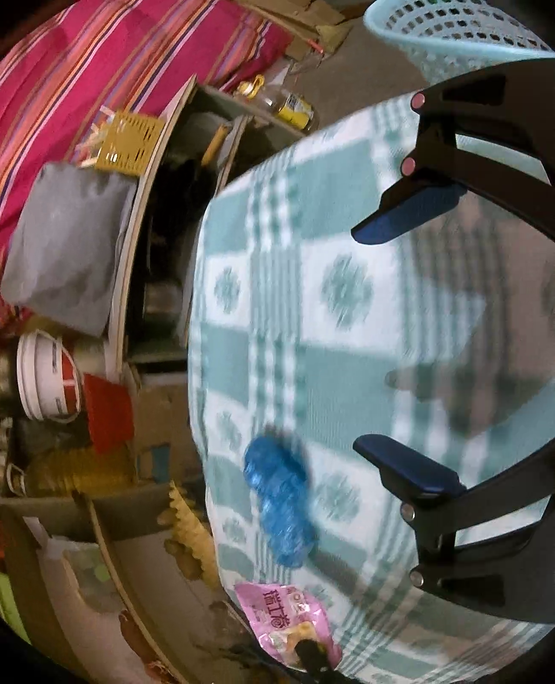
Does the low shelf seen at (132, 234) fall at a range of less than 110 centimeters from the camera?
Yes.

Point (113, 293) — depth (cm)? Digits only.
66.0

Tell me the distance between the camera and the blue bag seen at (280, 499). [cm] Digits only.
18.5

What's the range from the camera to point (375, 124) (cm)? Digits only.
14.0

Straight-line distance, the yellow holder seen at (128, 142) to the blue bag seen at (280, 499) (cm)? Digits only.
72.0

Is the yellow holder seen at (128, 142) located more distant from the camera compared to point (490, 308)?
Yes.

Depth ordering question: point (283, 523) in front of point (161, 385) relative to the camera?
Yes.

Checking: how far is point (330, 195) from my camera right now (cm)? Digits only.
18.0

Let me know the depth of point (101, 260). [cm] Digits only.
55.6

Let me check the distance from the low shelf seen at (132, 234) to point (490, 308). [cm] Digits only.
62.1

